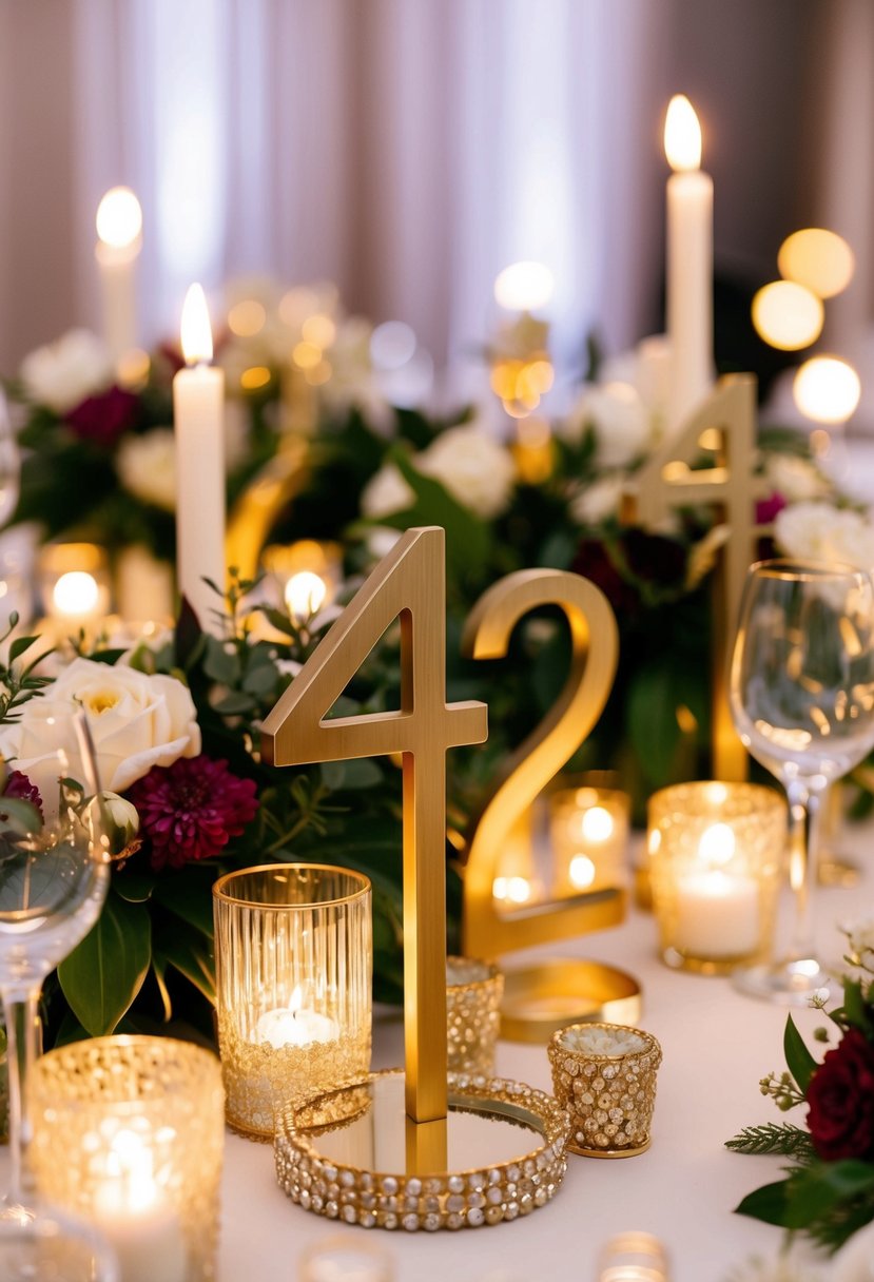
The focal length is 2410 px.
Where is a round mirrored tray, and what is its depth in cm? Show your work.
Location: (426, 1157)
Edge pixels: (277, 1159), (564, 1151)
Size in the image = sqrt((564 - 277)^2 + (1159 - 1151)^2) = 287 px
Actual size: about 13.2 cm
Distance from the camera = focal length * actual size / size in the image = 2410 * 13.2 / 287 = 110.8 cm
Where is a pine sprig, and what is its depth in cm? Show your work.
Location: (773, 1140)
Edge pixels: (726, 1140), (812, 1144)
Size in the image = sqrt((812 - 726)^2 + (1144 - 1140)^2) = 86 px
Actual size: about 4.0 cm
Distance from the camera = focal length * actual size / size in the image = 2410 * 4.0 / 86 = 112.1 cm
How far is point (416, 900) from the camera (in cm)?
112.9
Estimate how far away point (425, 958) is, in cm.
113.4
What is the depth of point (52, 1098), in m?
0.997
